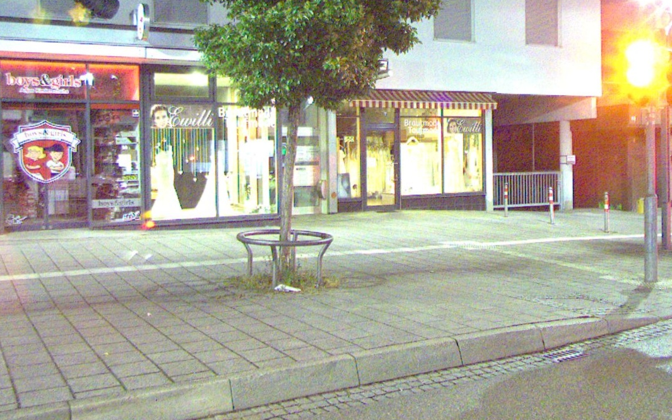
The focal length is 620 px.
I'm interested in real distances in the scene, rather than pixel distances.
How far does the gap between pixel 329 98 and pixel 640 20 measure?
4533mm

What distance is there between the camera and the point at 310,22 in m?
6.25

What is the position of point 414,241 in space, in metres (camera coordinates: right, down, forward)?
(1.38, 0.53, 11.04)

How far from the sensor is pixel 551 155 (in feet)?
78.9

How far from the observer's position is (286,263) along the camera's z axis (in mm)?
7634

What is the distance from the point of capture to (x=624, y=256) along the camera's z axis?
1033cm

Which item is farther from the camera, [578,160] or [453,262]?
[578,160]

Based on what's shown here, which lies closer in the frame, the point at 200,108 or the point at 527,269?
the point at 527,269

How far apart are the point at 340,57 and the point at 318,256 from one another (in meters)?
3.68

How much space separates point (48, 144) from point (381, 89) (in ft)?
29.7

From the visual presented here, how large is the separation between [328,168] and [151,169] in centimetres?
482

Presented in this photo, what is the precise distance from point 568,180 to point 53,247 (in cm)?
1777

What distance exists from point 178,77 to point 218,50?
26.8 ft

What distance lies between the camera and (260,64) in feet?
21.8

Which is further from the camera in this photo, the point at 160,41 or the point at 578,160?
the point at 578,160

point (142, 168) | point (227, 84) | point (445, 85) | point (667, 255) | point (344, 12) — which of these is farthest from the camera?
point (445, 85)

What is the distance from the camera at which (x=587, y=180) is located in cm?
2290

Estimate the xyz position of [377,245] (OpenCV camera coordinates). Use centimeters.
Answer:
(68, 56, 1055)

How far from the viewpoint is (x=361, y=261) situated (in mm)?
9058

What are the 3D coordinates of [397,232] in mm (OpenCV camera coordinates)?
(1186, 410, 12240)

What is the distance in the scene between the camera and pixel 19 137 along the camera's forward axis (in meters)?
10.8

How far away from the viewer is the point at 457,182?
1949 centimetres

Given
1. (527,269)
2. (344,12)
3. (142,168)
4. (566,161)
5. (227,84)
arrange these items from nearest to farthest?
(344,12)
(227,84)
(527,269)
(142,168)
(566,161)
